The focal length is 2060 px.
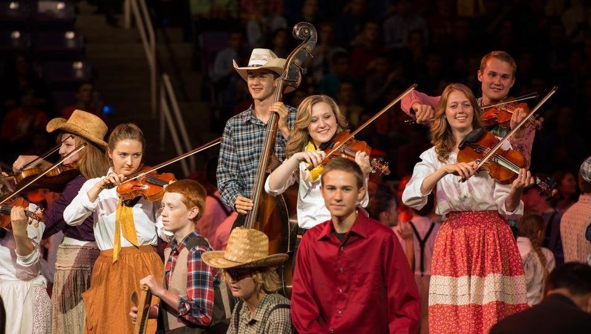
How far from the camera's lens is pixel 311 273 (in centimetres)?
981

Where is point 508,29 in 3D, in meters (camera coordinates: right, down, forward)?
(2.58, -1.67, 24.89)

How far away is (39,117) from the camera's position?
2120cm

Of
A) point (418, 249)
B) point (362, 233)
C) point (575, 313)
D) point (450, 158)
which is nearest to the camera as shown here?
point (575, 313)

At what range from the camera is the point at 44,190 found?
17.8 meters

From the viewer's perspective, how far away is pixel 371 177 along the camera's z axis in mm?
17062

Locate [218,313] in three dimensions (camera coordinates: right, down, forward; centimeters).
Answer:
(-40, 77, 1081)

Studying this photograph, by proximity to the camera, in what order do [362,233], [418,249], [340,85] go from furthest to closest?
[340,85], [418,249], [362,233]

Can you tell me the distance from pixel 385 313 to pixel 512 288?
1.59 meters

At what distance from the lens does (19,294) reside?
12625 millimetres

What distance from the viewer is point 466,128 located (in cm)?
1134

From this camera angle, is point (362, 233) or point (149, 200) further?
point (149, 200)

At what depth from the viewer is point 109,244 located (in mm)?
12570

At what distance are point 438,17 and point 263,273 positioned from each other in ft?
54.6

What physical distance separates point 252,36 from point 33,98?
3885 millimetres

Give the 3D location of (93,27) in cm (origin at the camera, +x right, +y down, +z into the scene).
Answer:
(-269, -185, 2730)

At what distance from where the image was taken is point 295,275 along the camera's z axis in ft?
32.5

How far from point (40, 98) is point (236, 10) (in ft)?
16.4

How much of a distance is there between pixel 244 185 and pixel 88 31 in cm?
1515

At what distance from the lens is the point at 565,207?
18219mm

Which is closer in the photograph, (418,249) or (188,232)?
(188,232)

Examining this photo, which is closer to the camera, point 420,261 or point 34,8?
point 420,261

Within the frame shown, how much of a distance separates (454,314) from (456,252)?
1.16 feet
